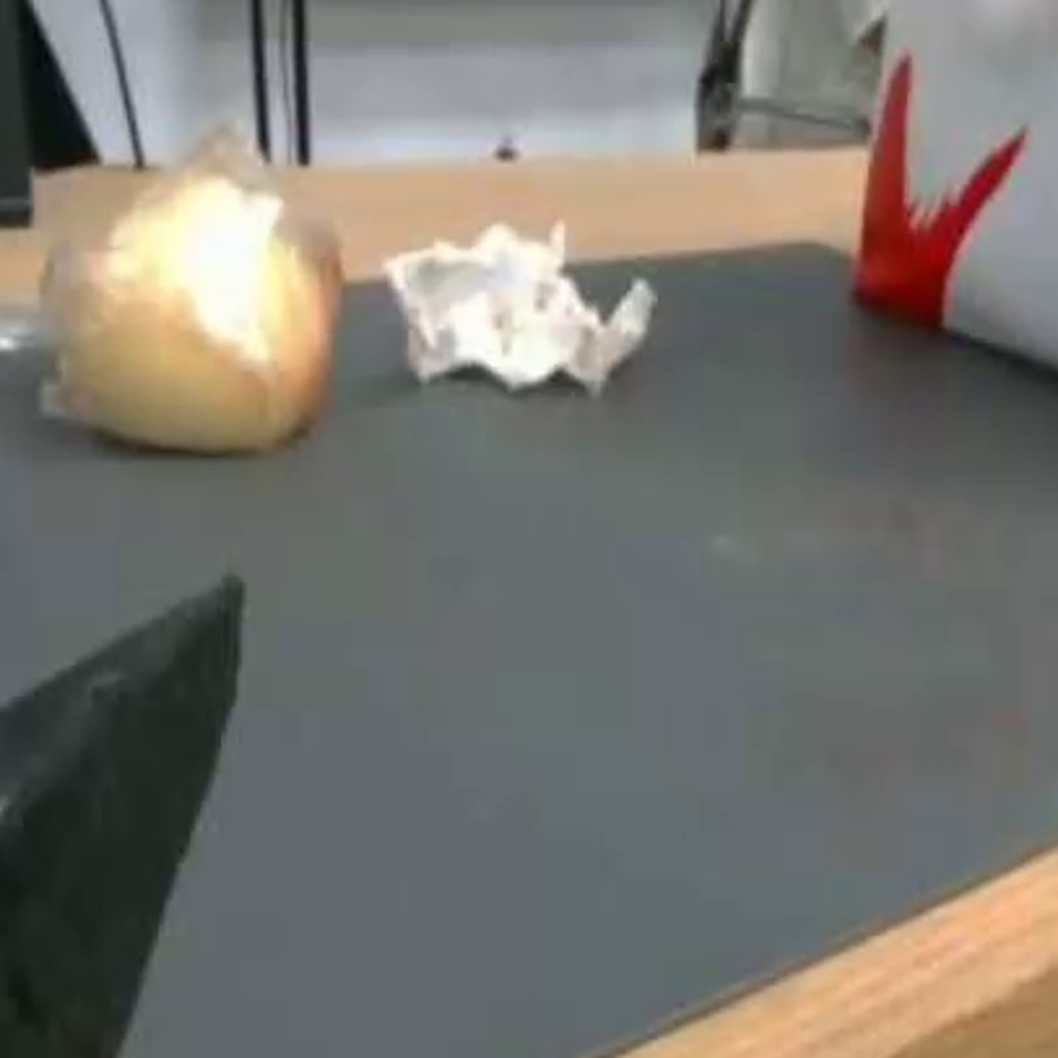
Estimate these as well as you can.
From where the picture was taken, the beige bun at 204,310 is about 14.5 inches away.
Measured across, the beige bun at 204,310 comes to 3.1 inches.
